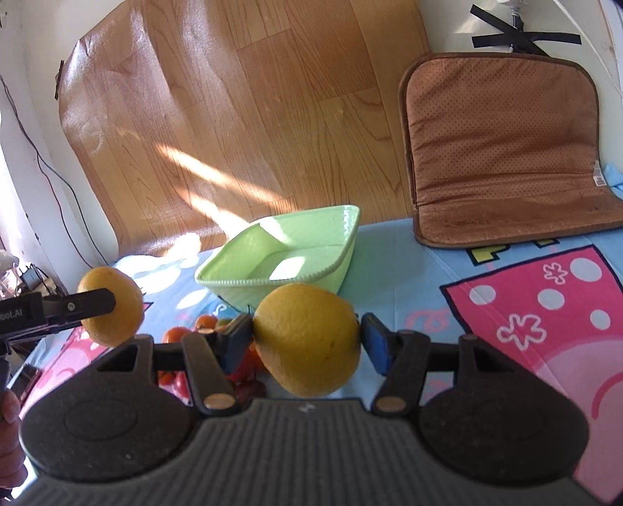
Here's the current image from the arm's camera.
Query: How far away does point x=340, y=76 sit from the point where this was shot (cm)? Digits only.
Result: 35.4
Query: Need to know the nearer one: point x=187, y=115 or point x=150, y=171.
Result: point x=187, y=115
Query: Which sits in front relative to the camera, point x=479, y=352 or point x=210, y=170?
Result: point x=479, y=352
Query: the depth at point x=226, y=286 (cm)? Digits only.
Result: 28.6
